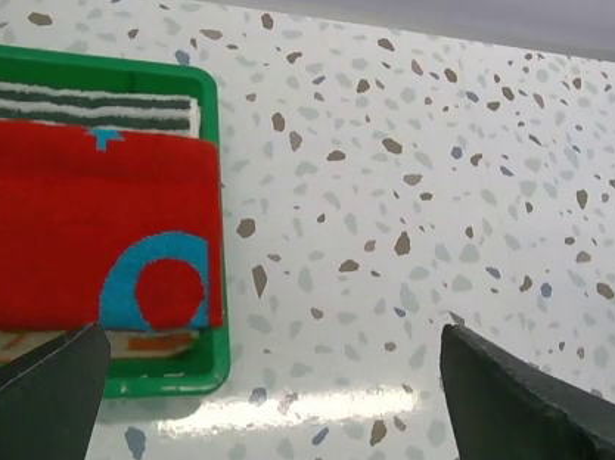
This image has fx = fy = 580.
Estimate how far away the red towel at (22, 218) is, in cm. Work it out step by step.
Physical span: about 12.8 cm
Opposite edges: (22, 121), (22, 329)
Span in pixels = 329 - 121 = 208 px
Depth = focal length * physical span / span in pixels = 580 * 12.8 / 208 = 35.7 cm
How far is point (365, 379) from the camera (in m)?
0.45
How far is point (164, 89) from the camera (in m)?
0.44
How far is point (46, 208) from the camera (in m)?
0.34
